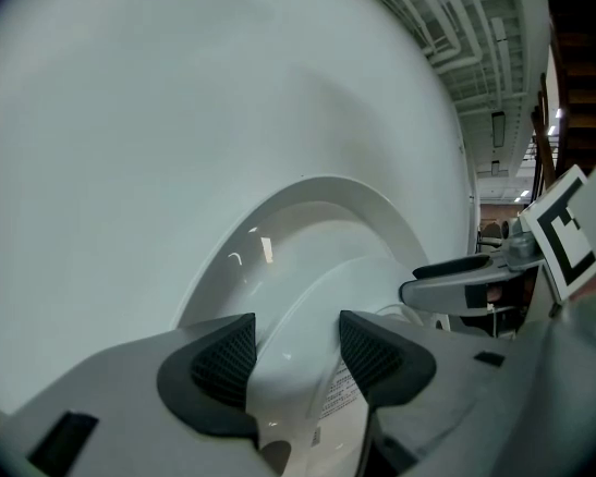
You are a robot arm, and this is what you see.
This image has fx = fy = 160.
**What's the depth of the spot at pixel <302, 283> in this frame, in cm? Return JSON.**
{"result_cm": 16.2}

**How much farther into the scene does the spot at pixel <392, 286> lie than the spot at pixel <253, 341>, in cm? Return JSON.**
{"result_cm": 3.8}

**Let me know the depth of the spot at pixel <305, 234>. Answer in cm. Return JSON.**
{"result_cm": 17.3}

